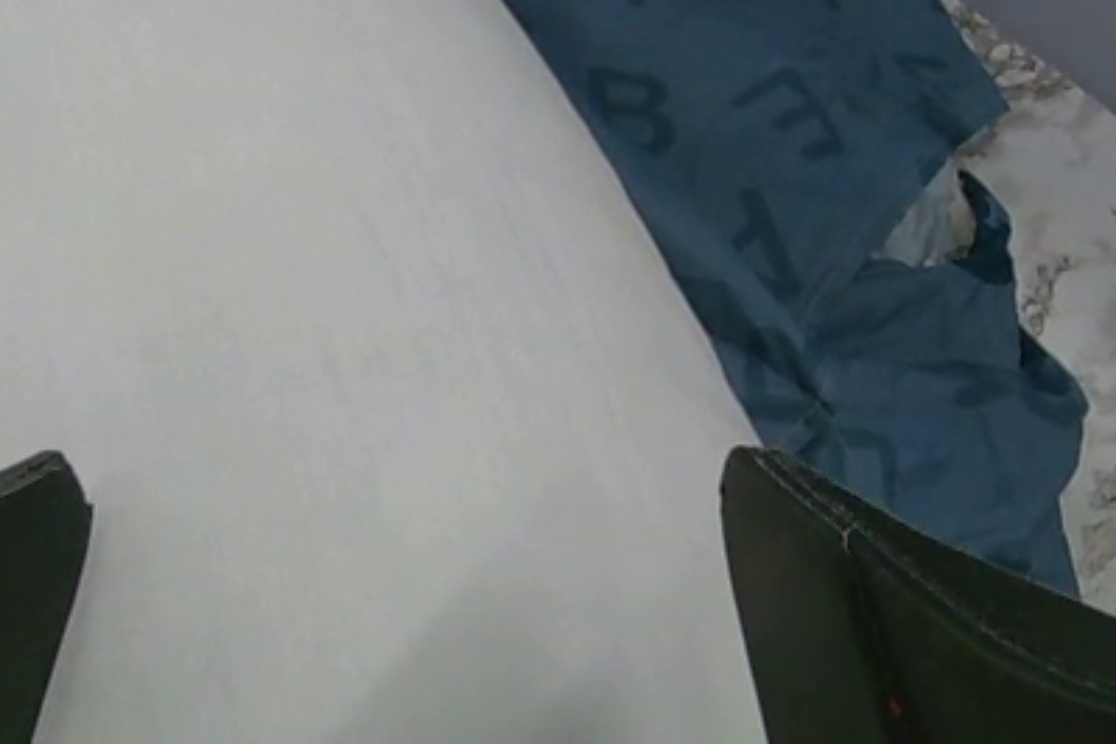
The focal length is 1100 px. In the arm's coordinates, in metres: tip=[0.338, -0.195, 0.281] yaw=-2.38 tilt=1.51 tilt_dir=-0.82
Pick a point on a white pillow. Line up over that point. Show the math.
White pillow: at (43, 79)
Going straight down, the gripper lands at: (376, 550)
Gap right in the picture ≈ -0.066 m
Gap up in the picture ≈ 0.085 m
Picture right, in the arm's axes = (cos(yaw), sin(yaw)) = (cos(-2.38), sin(-2.38)) = (-0.724, -0.690)
Picture up, in the arm's axes = (-sin(yaw), cos(yaw)) = (0.690, -0.724)
Move = gap right * picture right + gap up * picture up = -0.066 * (-0.724, -0.690) + 0.085 * (0.690, -0.724) = (0.106, -0.016) m
New position = tip + move = (0.338, -0.195) + (0.106, -0.016) = (0.444, -0.211) m
Distance to move = sqrt(0.106^2 + (-0.016)^2) = 0.107 m
Lined up to begin with (within 0.02 m)? 0.107 >= 0.02, so no
